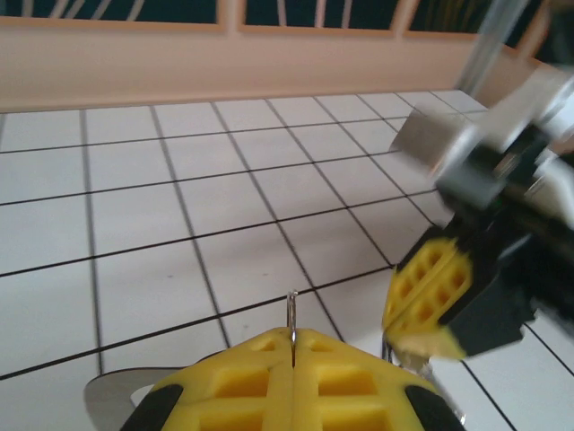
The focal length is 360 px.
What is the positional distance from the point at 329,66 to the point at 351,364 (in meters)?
0.717

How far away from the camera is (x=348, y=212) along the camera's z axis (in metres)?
0.456

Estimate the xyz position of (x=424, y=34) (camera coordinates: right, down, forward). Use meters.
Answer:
(0.294, -0.386, 0.742)

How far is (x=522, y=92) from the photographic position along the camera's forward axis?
0.428 feet

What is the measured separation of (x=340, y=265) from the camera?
1.282 feet

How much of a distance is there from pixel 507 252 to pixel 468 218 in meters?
0.033

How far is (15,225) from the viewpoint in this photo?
362 millimetres

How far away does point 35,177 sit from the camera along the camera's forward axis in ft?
1.366

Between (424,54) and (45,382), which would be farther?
(424,54)

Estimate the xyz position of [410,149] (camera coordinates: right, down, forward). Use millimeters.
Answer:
(56, -30, 159)

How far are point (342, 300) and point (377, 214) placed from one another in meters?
0.150

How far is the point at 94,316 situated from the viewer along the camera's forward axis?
307mm

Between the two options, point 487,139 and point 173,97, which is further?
point 173,97

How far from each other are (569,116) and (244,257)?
0.994ft

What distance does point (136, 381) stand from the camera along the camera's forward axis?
0.900ft

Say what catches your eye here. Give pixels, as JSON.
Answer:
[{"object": "keyring", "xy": [291, 310]}]

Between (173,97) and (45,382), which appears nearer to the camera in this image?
(45,382)

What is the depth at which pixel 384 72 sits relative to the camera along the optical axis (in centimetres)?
76.7
